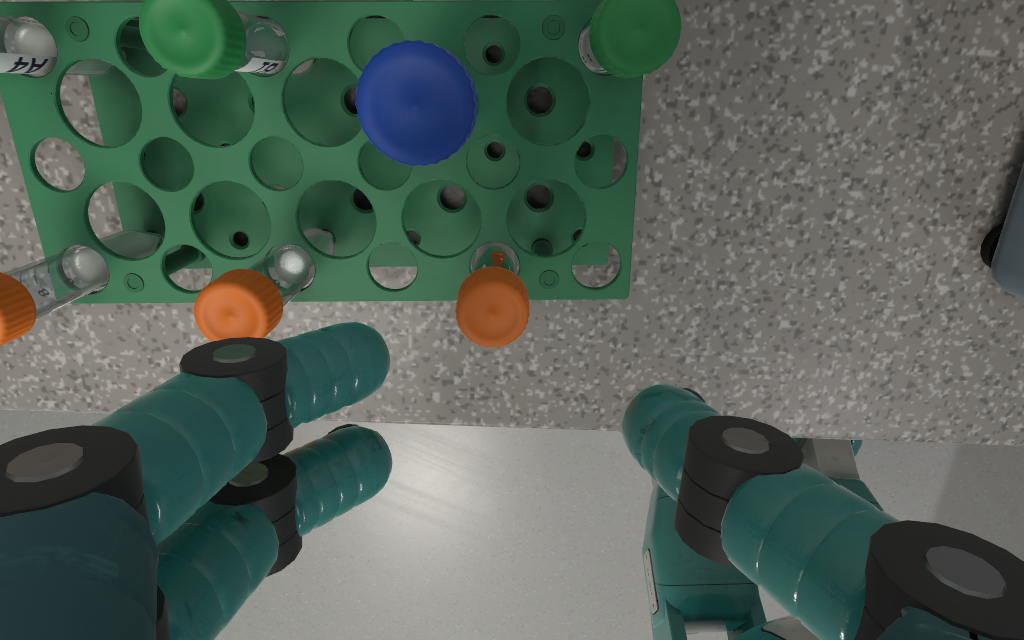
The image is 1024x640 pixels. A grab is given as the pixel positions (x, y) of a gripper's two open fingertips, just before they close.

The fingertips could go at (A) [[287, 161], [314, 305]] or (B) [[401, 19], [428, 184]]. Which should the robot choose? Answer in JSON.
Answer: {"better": "B", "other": "misses"}

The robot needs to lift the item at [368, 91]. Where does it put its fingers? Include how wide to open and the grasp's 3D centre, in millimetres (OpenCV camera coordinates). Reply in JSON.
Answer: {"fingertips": [[413, 7], [444, 191]], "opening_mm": 50, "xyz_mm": [-24, -63, 180]}

